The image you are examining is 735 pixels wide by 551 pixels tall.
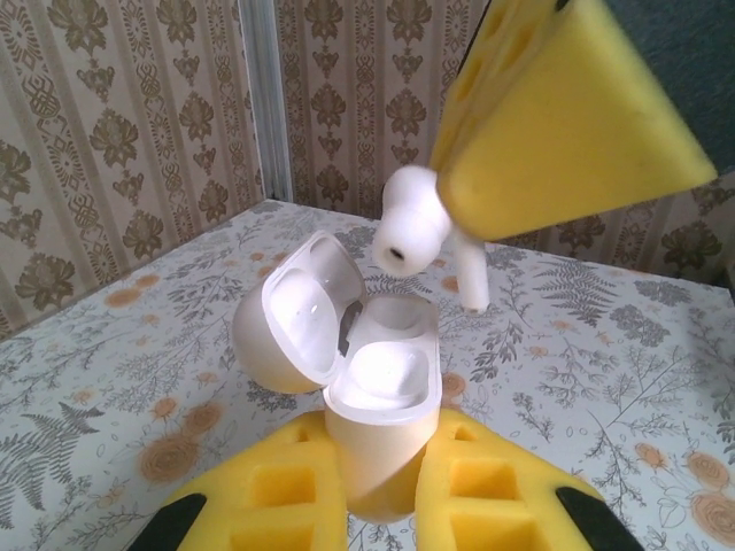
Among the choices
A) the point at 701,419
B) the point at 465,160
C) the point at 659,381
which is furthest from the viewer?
the point at 659,381

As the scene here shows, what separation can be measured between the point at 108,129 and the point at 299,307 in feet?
1.982

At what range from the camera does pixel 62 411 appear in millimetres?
386

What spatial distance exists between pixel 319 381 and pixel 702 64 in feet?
0.238

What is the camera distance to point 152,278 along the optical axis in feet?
1.900

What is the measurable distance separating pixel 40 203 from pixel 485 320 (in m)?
0.524

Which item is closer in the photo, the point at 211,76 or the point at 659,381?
the point at 659,381

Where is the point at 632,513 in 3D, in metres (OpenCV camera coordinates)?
(0.180, 0.164, 0.305)

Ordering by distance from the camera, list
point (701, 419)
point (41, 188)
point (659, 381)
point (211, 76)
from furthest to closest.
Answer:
point (211, 76) > point (41, 188) > point (659, 381) > point (701, 419)

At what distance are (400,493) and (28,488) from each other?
375 mm

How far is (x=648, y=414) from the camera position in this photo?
14.92 inches

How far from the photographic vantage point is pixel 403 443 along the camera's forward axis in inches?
2.86

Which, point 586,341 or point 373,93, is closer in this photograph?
point 586,341

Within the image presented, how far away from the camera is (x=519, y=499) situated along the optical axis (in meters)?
0.061

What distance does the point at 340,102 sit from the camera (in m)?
0.739

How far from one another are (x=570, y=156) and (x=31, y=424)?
46.5 centimetres

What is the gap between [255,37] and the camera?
28.50 inches

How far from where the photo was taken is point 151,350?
45.7 cm

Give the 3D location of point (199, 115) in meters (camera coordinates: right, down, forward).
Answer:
(-0.264, -0.247, 0.682)

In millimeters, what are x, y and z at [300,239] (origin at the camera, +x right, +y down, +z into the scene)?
(-107, -56, 676)

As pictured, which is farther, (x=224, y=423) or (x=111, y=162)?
(x=111, y=162)

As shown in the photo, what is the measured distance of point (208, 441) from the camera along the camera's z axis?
0.359 metres

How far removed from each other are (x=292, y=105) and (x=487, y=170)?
2.548 ft
